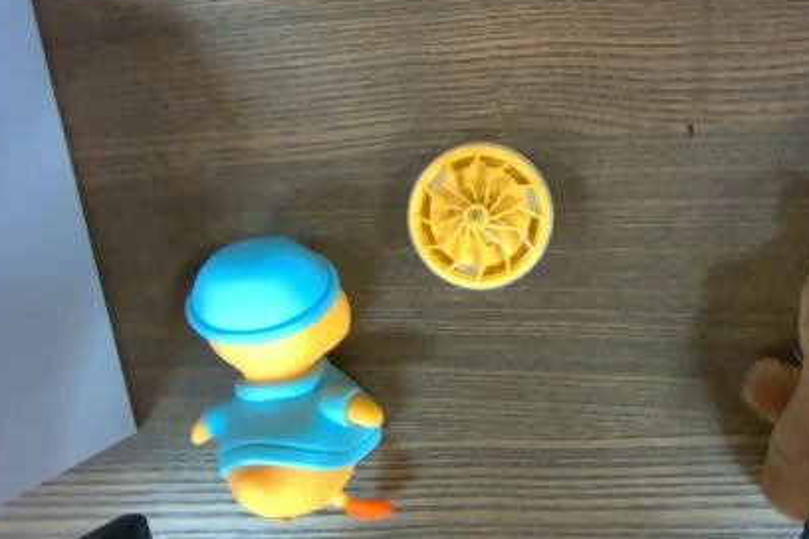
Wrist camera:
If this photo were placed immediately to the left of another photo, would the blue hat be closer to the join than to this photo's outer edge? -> no
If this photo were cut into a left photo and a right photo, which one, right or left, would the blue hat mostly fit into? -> left
